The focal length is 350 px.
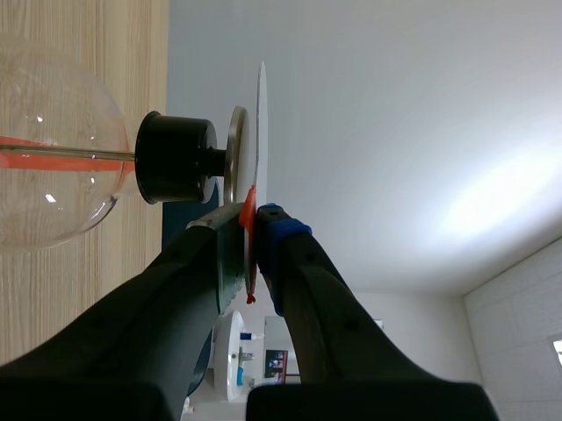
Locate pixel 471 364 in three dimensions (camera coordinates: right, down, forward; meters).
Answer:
(1.298, 1.093, 2.375)

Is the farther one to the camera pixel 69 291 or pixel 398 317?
pixel 398 317

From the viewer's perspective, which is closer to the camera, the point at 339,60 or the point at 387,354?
the point at 387,354

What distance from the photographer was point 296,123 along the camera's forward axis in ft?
4.012

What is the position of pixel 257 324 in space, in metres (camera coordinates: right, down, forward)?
(-0.206, 0.842, 2.477)

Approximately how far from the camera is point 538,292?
1937 mm

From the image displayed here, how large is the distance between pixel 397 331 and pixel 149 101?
2481 mm

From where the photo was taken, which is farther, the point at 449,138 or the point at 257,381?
the point at 257,381

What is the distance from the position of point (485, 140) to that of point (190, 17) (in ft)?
3.550

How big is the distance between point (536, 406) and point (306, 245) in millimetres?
2533

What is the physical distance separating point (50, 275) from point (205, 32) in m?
0.882

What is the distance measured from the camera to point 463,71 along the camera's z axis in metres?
1.018

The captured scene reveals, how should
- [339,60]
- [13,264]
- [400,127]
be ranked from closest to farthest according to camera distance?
[13,264] → [339,60] → [400,127]

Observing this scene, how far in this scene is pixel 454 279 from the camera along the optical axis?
2345mm

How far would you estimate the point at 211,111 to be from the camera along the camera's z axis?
120.2 centimetres

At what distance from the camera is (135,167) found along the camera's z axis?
0.129 m

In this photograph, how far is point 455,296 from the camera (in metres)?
2.612

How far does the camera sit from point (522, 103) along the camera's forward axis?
1.104 meters

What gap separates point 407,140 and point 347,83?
1.169 ft

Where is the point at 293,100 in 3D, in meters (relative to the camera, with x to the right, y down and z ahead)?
(0.024, -0.358, 1.138)

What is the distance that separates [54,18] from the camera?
0.245 meters

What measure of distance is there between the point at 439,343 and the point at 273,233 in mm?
2758

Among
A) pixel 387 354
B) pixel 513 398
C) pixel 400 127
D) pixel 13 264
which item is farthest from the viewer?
pixel 513 398
